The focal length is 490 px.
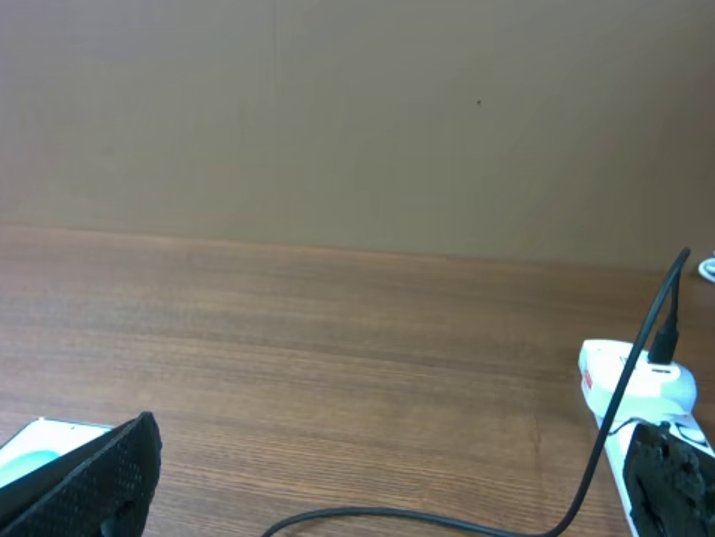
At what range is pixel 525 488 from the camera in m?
0.304

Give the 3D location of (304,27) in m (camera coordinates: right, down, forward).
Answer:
(-0.059, -0.272, 0.550)

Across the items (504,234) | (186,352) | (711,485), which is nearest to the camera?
(711,485)

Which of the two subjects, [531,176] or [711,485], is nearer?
[711,485]

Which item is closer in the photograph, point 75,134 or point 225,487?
point 225,487

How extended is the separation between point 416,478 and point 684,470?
264mm

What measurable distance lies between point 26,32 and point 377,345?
1.892ft

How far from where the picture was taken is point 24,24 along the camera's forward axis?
2.005 feet

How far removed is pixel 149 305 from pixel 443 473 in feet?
1.182

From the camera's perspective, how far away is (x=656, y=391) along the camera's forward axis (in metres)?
0.310

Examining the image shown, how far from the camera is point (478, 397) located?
0.385 metres

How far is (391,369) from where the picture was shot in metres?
0.421

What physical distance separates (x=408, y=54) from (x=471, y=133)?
4.51 inches

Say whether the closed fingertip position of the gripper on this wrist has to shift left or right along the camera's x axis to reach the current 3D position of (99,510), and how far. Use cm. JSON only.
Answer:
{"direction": "left", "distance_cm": 4.8}

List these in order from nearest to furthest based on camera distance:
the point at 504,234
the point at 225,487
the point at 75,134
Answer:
the point at 225,487 < the point at 504,234 < the point at 75,134

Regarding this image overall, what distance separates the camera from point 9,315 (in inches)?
20.03

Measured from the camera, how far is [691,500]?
71mm

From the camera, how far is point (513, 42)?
1.689 feet

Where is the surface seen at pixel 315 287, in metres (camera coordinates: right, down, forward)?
(-0.047, 0.021, 0.560)

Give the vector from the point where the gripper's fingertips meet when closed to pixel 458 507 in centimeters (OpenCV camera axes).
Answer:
(5.5, 11.3, 19.9)

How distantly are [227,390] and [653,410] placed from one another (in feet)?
1.039

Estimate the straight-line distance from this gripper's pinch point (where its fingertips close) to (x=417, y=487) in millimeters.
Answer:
241

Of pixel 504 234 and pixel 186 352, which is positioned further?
pixel 504 234

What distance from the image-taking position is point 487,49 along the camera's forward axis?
1.715ft

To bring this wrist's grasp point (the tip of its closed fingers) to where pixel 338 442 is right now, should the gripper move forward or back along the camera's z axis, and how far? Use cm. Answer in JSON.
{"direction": "forward", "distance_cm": 25.1}

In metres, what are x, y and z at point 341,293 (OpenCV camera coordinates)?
(-0.016, 0.028, 0.548)

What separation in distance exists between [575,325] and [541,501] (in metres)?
0.233
